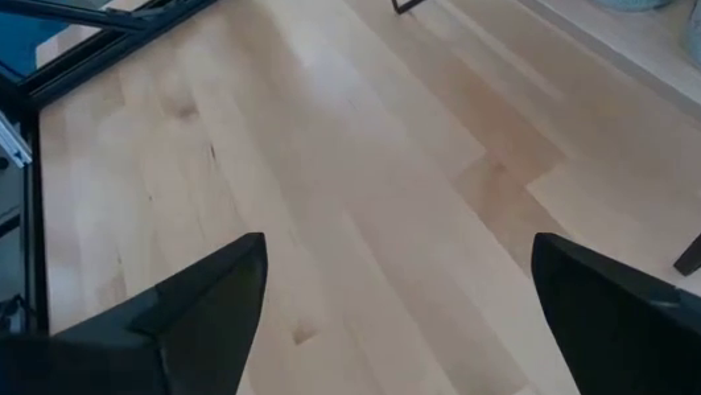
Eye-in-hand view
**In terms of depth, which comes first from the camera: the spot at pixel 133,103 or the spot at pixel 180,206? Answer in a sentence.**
The nearer one is the spot at pixel 180,206.

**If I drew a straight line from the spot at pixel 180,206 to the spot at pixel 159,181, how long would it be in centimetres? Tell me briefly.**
Just about 5.6 centimeters.

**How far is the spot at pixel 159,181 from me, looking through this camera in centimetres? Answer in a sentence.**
I'd say 51.3 centimeters.

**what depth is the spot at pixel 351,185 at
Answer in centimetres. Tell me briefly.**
Roughly 42.3 centimeters from the viewpoint.

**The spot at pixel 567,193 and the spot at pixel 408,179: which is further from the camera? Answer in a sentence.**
The spot at pixel 408,179 sits farther back.

